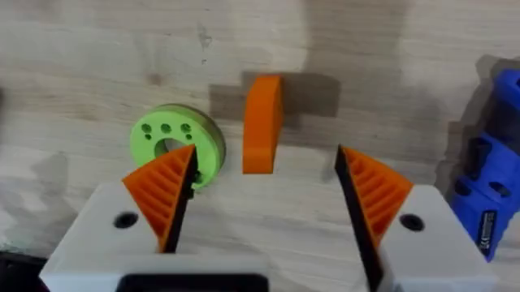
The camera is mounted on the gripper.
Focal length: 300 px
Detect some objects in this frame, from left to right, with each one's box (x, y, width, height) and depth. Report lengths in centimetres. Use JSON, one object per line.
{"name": "green plastic ring", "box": [130, 104, 95, 85], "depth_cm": 26.8}
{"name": "orange plastic block", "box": [243, 75, 40, 99], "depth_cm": 19.9}

